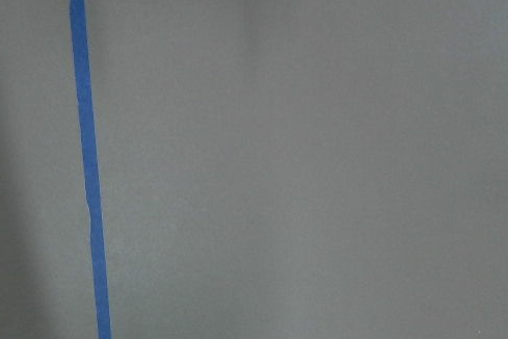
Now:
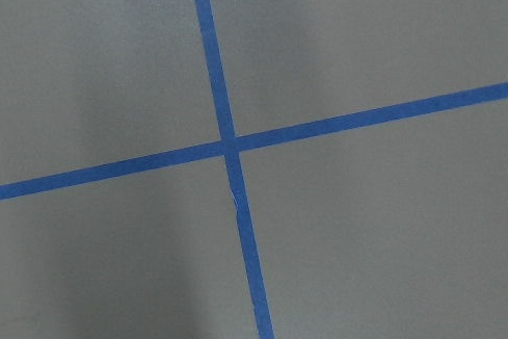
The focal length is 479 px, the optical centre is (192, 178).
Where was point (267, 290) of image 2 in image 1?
[92, 81]
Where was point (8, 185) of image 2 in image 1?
out of view
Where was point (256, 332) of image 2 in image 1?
[76, 120]
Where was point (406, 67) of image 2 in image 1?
out of view
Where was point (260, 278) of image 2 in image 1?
[86, 67]
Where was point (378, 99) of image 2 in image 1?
out of view
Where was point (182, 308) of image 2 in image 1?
[2, 87]
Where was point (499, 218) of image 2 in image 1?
[315, 43]
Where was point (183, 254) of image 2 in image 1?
[6, 30]
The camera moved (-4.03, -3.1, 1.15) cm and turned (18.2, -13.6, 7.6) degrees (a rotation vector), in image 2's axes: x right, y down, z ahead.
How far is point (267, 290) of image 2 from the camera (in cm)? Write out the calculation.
In image 1: (92, 81)
Lens distortion: small
With the camera's turn undone = (92, 81) rotated by (-18.2, 13.6, -7.6) degrees = (207, 242)
Shift in x = 207 - 267 = -60 px
Pixels from centre = 207 - 192 = 15 px
Depth = (focal length * move right - pixels from centre * move ahead) / shift = (479 * (-4.03) - 15 * 1.15) / (-60) = (-1930.37 - 17.25) / (-60) = -1947.62 / (-60) = 32.5 cm
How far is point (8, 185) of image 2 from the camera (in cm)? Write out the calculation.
In image 1: out of view, so can't triangulate
Depth by eye: about 33.7 cm
